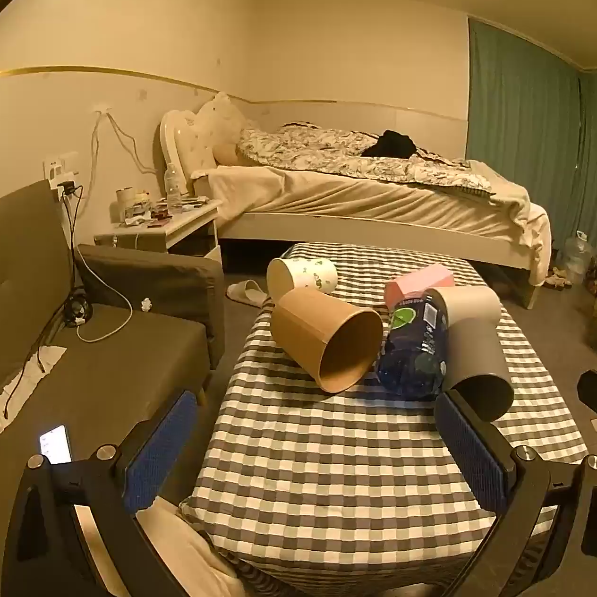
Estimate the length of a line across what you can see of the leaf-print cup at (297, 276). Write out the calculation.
Real span ≈ 9.8 cm
Edges: (267, 281), (336, 270)
Apparent span = √((336 − 267)² + (281 − 270)²) = 70 px
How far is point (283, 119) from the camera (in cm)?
235.8
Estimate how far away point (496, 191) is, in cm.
112.1
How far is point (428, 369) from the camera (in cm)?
24.4
